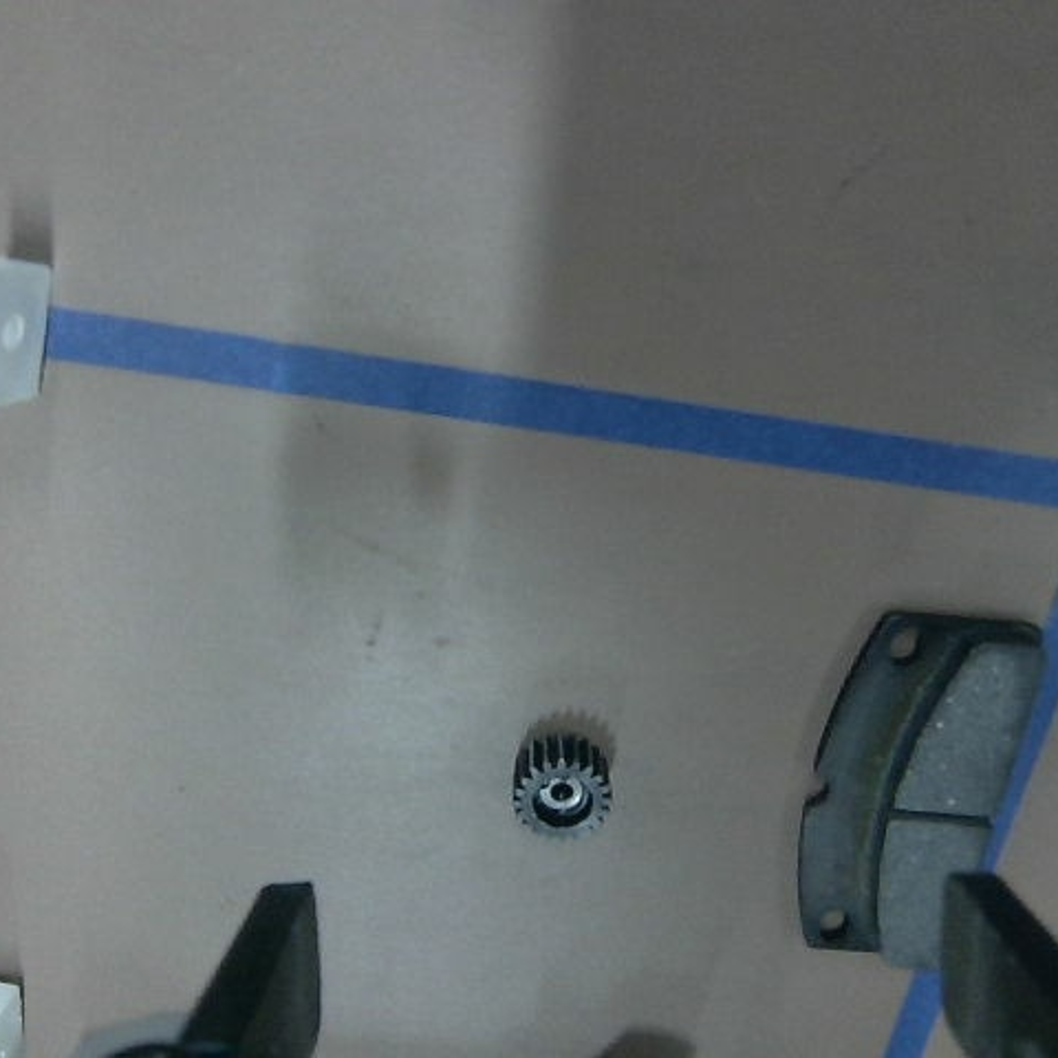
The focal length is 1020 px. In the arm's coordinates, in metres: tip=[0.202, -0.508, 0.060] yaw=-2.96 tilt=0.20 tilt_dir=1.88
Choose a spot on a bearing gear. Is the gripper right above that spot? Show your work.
Bearing gear: at (560, 770)
Where the gripper would land: (593, 698)
Offset right in the image: about -0.008 m
Offset up in the image: about -0.012 m
Image right, in the arm's axes = (cos(yaw), sin(yaw)) = (cos(-2.96), sin(-2.96)) = (-0.984, -0.181)
Image up, in the arm's axes = (-sin(yaw), cos(yaw)) = (0.181, -0.984)
Move = offset right * image right + offset up * image up = -0.008 * (-0.984, -0.181) + (-0.012) * (0.181, -0.984) = (0.006, 0.013) m
Goal = tip + move = (0.202, -0.508) + (0.006, 0.013) = (0.208, -0.495) m
Distance to move = sqrt(0.006^2 + 0.013^2) = 0.014 m
Lined up (within 0.02 m)? 0.014 < 0.02, so yes
